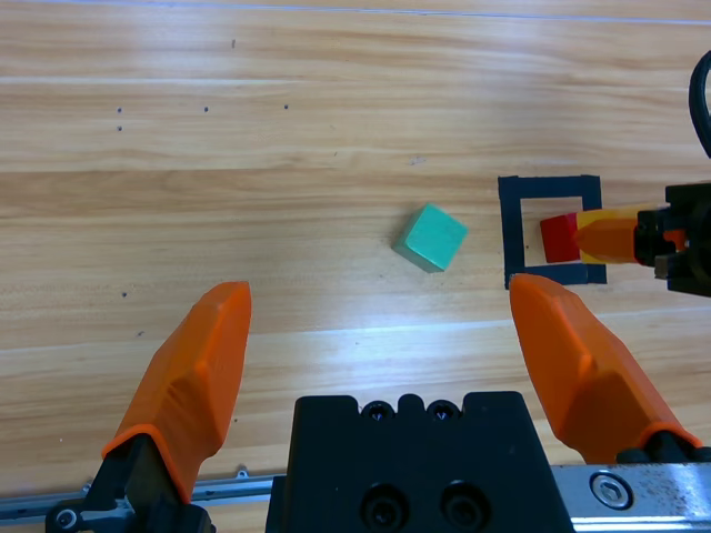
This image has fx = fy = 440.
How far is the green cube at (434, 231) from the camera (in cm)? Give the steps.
Actual span ≈ 4.9 cm
Endpoints: (414, 263), (447, 213)
Span in the image = √((447 − 414)² + (263 − 213)²) = 60 px
Distance from the camera = focal length × actual span / span in the image = 440 × 4.9 / 60 = 35.9 cm
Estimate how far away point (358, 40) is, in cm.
38.8
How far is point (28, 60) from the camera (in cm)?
35.2
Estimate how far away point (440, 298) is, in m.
0.386
